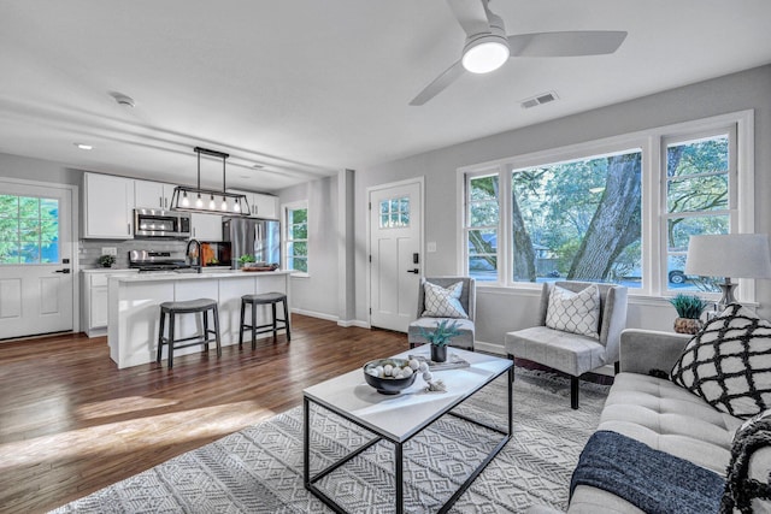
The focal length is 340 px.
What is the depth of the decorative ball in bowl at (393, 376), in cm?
162.8
